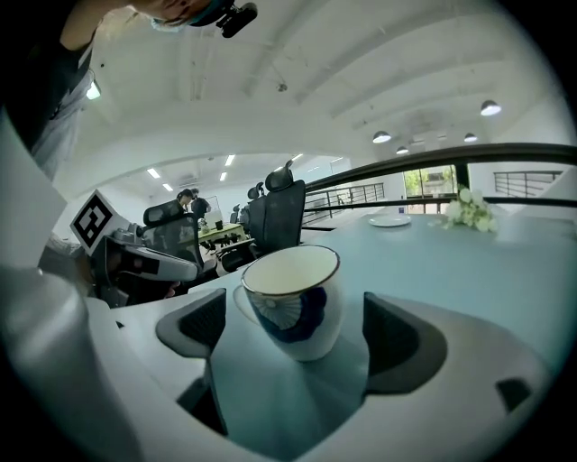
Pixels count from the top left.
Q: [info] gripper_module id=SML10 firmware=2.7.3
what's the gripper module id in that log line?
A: the gripper module id is SML10.
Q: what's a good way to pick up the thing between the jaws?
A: grip its sides gently, keep it upright
Q: Looking at this photo, is the point at [327, 117] farther from the camera than the point at [237, 197]?
A: no
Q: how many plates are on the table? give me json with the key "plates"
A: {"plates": 1}
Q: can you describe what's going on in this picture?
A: it's a wide fisheye view of a bright indoor space, with gripper jaws on either side of a white cup with blue decoration on a pale tabletop. a white plate and some white flowers sit farther back near a dark railing. there are office chairs and a person in the background, and part of someone leaning in at the top left.
Q: I want to know how far the cup near [293, 303] is from the camera.
A: 0.07 m
Q: How far is the point at [241, 227] from me, looking through this camera?
A: 1.70 m
